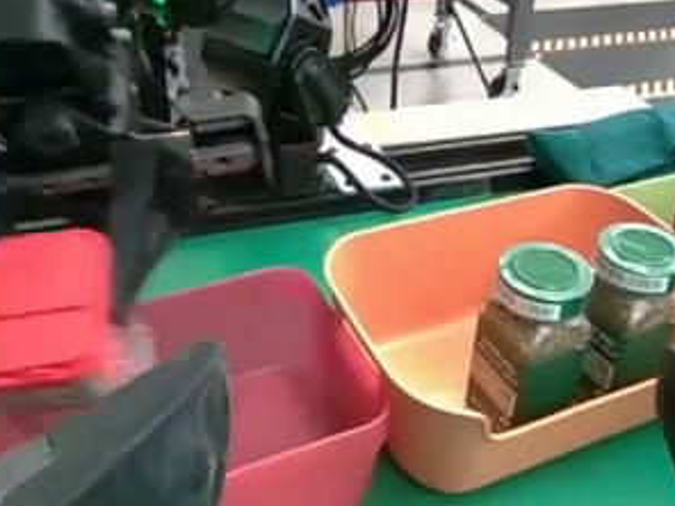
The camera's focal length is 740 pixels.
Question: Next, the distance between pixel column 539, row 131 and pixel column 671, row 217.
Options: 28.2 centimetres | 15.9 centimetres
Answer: 15.9 centimetres

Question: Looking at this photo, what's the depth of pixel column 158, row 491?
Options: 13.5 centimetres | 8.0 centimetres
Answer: 8.0 centimetres

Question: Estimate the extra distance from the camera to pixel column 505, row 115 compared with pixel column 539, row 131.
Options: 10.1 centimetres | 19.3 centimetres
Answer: 10.1 centimetres

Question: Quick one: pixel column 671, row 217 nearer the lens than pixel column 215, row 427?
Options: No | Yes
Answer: No

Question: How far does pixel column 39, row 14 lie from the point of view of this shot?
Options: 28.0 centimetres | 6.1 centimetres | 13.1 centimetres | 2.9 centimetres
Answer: 28.0 centimetres

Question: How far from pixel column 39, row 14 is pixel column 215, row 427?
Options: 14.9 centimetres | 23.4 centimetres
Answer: 23.4 centimetres

